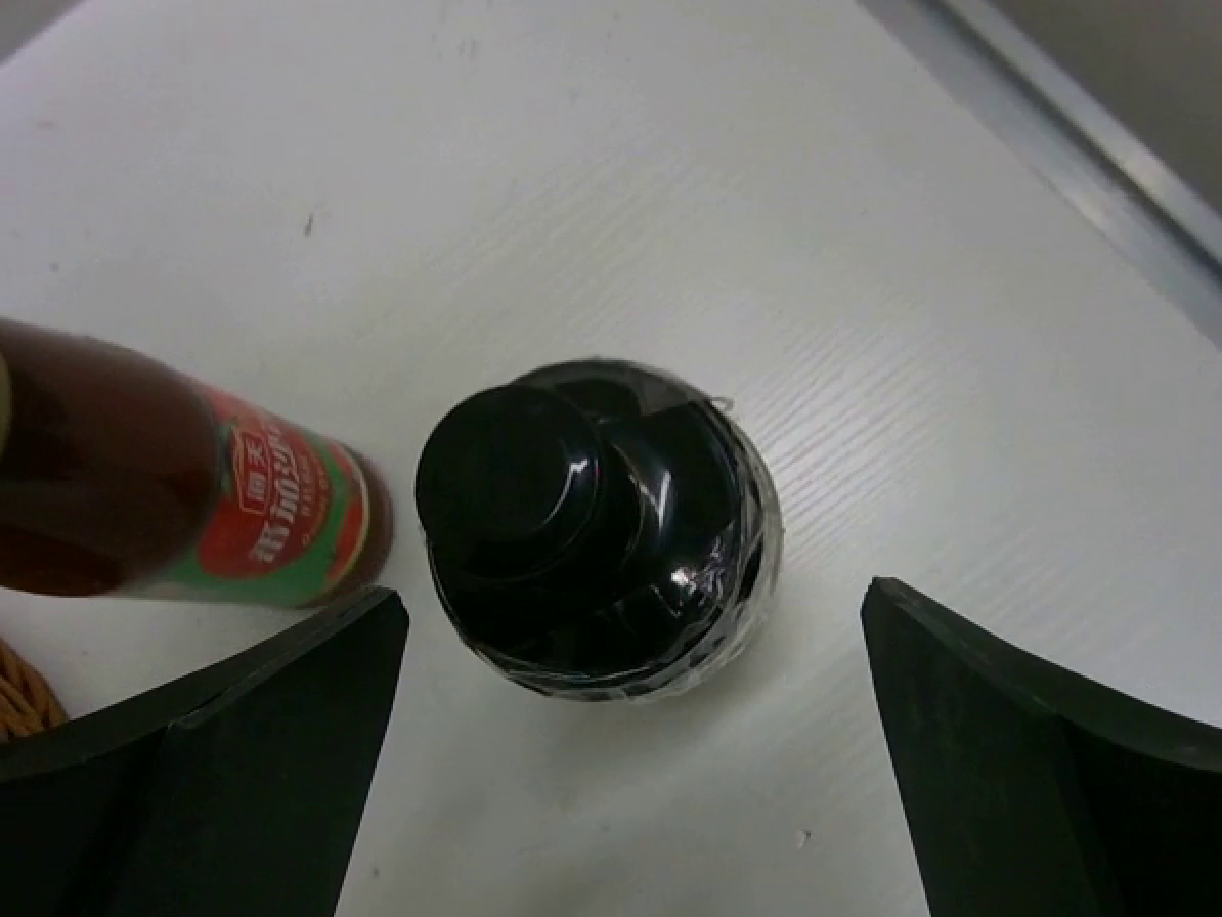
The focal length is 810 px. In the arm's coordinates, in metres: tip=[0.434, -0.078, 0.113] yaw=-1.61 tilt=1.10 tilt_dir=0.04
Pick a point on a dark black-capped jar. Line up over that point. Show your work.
Dark black-capped jar: at (598, 506)
Going straight down, the gripper lands at: (631, 602)
Error right in the image ≈ 0.006 m, ignoring height (the point only appears left of the landing spot because of the viewpoint)
Error up in the image ≈ 0.007 m
Image right, in the arm's axes = (cos(yaw), sin(yaw)) = (cos(-1.61), sin(-1.61)) = (-0.039, -0.999)
Image up, in the arm's axes = (-sin(yaw), cos(yaw)) = (0.999, -0.039)
Move = error right × image right + error up × image up = 0.006 × (-0.039, -0.999) + 0.007 × (0.999, -0.039) = (0.007, -0.006) m
Target = tip + move = (0.434, -0.078) + (0.007, -0.006) = (0.441, -0.084) m
Length of the move = √(0.007² + (-0.006)²) = 0.009 m
Lined up before moving (within 0.02 m)? 0.009 < 0.02, so yes
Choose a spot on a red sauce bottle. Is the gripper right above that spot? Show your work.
Red sauce bottle: at (148, 486)
Going straight down, the gripper lands at: (631, 602)
Error right in the image ≈ -0.090 m
Error up in the image ≈ 0.022 m
Image right, in the arm's axes = (cos(yaw), sin(yaw)) = (cos(-1.61), sin(-1.61)) = (-0.039, -0.999)
Image up, in the arm's axes = (-sin(yaw), cos(yaw)) = (0.999, -0.039)
Move = error right × image right + error up × image up = -0.090 × (-0.039, -0.999) + 0.022 × (0.999, -0.039) = (0.025, 0.089) m
Target = tip + move = (0.434, -0.078) + (0.025, 0.089) = (0.459, 0.011) m
Length of the move = √(0.025² + 0.089²) = 0.092 m
Lined up (within 0.02 m)? 0.092 ≥ 0.02, so no
